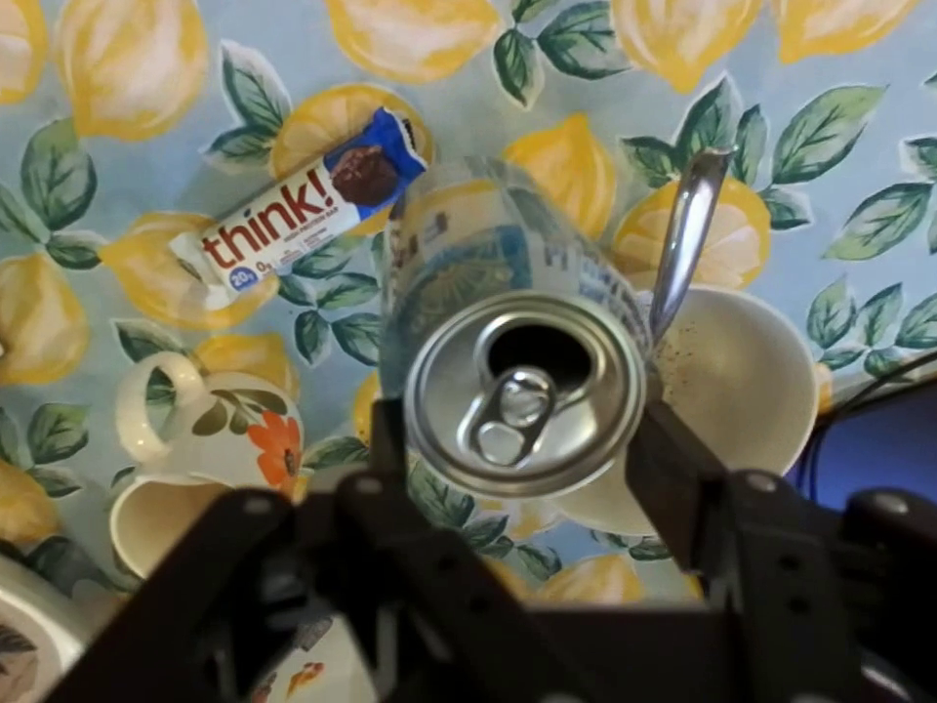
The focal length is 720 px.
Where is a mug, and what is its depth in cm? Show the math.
Pixel: (224, 447)
Edges: (138, 463), (298, 471)
Size in pixels = sqrt((298 - 138)**2 + (471 - 463)**2) = 160 px
Physical size ~ 8.2 cm
Distance = focal length * physical size / size in pixels = 720 * 8.2 / 160 = 36.9 cm
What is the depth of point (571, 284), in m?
0.152
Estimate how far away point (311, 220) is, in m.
0.353
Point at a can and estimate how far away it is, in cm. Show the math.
Pixel: (515, 325)
Edges: (383, 321), (648, 337)
Size in pixels = sqrt((648 - 383)**2 + (337 - 321)**2) = 265 px
Physical size ~ 6.0 cm
Distance = focal length * physical size / size in pixels = 720 * 6.0 / 265 = 16.3 cm
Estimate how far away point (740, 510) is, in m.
0.113
